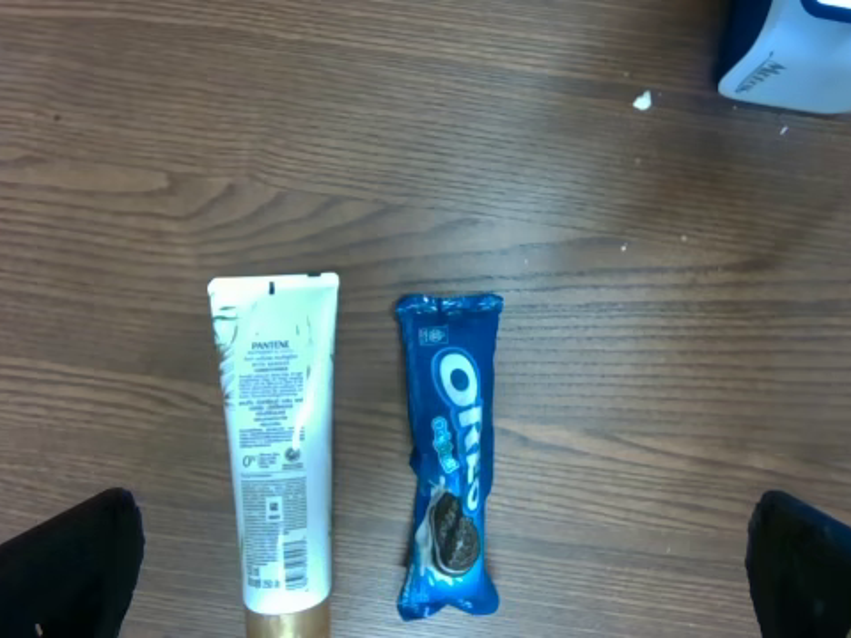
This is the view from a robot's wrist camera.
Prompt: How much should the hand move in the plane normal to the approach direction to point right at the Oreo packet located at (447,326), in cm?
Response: 0.5 cm right, 7.5 cm down.

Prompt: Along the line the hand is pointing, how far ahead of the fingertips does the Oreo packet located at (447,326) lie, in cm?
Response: About 22.2 cm.

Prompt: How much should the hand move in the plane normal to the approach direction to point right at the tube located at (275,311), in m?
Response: 0.095 m left, 0.071 m down.

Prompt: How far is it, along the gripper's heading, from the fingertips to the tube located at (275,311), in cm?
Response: About 23.5 cm.

